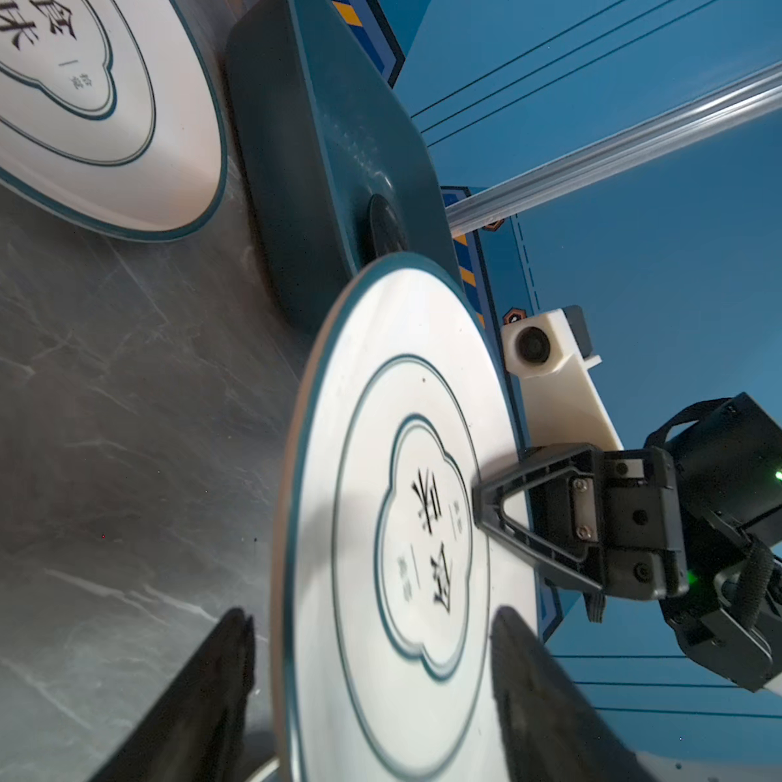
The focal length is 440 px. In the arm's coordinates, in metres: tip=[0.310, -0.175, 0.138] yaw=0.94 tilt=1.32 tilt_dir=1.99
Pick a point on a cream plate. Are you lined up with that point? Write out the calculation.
Cream plate: at (394, 582)
Going straight down, the gripper lands at: (25, 649)
Error right in the image ~ 0.028 m
Error up in the image ~ 0.014 m
Image right, in the arm's axes = (cos(yaw), sin(yaw)) = (cos(0.94), sin(0.94)) = (0.590, 0.808)
Image up, in the arm's axes = (-sin(yaw), cos(yaw)) = (-0.808, 0.590)
Move = error right * image right + error up * image up = 0.028 * (0.590, 0.808) + 0.014 * (-0.808, 0.590) = (0.005, 0.031) m
Goal = tip + move = (0.310, -0.175) + (0.005, 0.031) = (0.315, -0.144) m
Distance to move = sqrt(0.005**2 + 0.031**2) = 0.031 m
Lined up (within 0.02 m)? 0.031 >= 0.02, so no
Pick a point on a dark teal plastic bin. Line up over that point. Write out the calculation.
Dark teal plastic bin: at (294, 83)
Going straight down, the gripper lands at: (25, 649)
Error right in the image ~ 0.012 m
Error up in the image ~ 0.282 m
Image right, in the arm's axes = (cos(yaw), sin(yaw)) = (cos(0.94), sin(0.94)) = (0.590, 0.808)
Image up, in the arm's axes = (-sin(yaw), cos(yaw)) = (-0.808, 0.590)
Move = error right * image right + error up * image up = 0.012 * (0.590, 0.808) + 0.282 * (-0.808, 0.590) = (-0.221, 0.176) m
Goal = tip + move = (0.310, -0.175) + (-0.221, 0.176) = (0.089, 0.001) m
Distance to move = sqrt((-0.221)**2 + 0.176**2) = 0.283 m
Lined up to begin with (within 0.02 m)? 0.283 >= 0.02, so no
